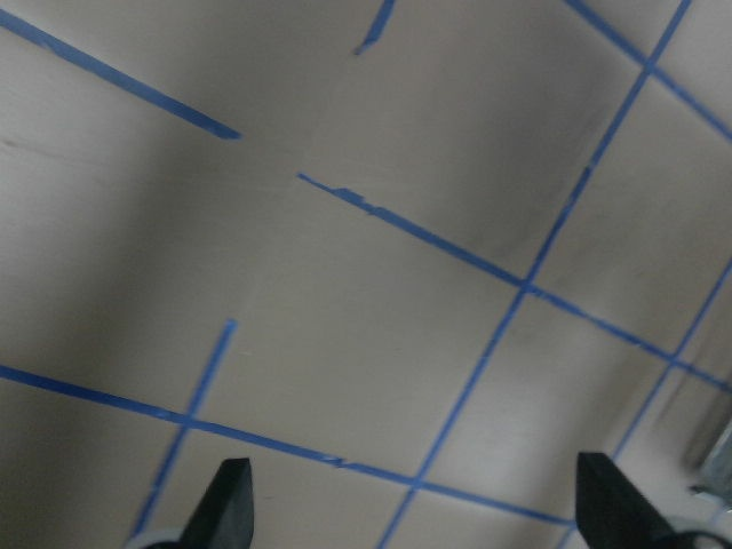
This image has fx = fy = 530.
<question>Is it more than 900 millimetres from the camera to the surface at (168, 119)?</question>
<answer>No</answer>
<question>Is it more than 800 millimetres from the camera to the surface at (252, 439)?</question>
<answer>No</answer>
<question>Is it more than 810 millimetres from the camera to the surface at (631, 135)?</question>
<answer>No</answer>
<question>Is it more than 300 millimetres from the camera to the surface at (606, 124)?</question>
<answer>Yes</answer>
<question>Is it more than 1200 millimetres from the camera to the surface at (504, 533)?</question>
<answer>No</answer>
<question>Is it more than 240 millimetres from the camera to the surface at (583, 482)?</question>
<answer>No</answer>
